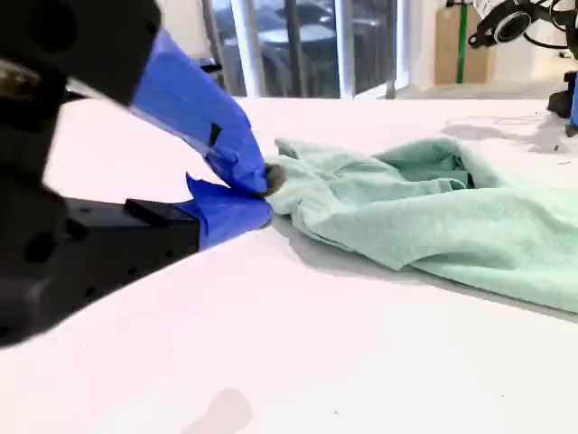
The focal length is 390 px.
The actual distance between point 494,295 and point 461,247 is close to 2.7 centimetres.
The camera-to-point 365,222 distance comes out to 20.8 centimetres.
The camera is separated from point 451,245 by 19.2 centimetres.
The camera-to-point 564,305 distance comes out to 16.9 centimetres.
